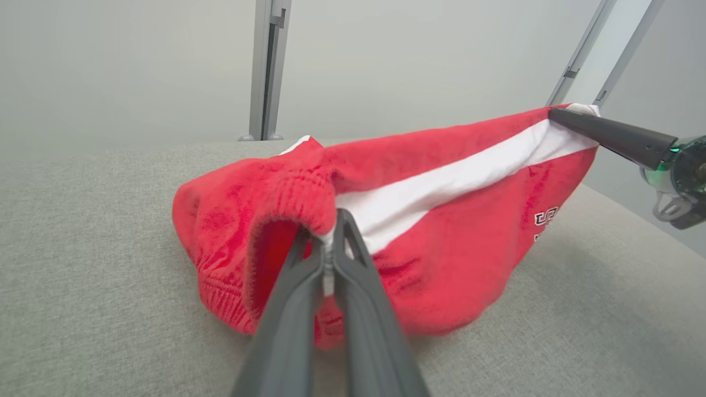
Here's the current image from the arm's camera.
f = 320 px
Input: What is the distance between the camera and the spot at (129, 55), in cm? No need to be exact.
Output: Around 50 centimeters
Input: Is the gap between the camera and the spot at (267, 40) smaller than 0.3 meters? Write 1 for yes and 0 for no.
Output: 0
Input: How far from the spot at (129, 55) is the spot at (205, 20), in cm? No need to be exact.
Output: Around 14 centimeters
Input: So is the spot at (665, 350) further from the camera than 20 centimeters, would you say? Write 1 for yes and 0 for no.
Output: 1
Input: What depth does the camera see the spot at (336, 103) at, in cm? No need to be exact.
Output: Around 75 centimeters
